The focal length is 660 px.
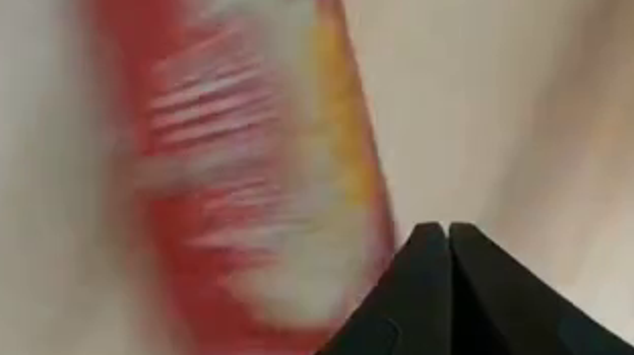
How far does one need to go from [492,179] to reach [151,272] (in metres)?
0.13

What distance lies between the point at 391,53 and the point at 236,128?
6.8cm

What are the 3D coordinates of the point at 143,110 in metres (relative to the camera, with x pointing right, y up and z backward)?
(-0.049, 0.020, -0.195)

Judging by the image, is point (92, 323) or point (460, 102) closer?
point (92, 323)

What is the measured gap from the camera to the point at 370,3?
0.758 ft

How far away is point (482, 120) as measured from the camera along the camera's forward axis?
0.25 m

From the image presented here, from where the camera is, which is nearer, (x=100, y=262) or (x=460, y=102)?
(x=100, y=262)

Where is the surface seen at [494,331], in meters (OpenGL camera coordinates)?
(0.020, -0.017, -0.072)

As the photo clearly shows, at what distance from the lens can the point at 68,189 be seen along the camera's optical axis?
0.668 ft

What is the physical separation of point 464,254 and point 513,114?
17.5cm

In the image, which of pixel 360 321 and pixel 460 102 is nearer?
pixel 360 321

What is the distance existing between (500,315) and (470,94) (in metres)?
0.18

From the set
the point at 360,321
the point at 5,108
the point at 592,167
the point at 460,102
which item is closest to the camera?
the point at 360,321

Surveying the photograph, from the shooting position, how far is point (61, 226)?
0.668ft

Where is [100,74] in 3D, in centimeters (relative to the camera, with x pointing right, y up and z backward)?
(-6.4, 3.1, -20.4)

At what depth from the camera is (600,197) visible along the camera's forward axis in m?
0.27

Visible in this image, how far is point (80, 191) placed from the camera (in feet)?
0.67

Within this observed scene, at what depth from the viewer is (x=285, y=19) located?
206mm

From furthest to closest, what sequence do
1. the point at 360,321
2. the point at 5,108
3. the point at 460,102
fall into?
the point at 460,102, the point at 5,108, the point at 360,321

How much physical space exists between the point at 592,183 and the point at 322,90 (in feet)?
0.43

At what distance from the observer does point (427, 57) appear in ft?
0.79

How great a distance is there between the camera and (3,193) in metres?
0.20

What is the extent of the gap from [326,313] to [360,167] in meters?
0.05
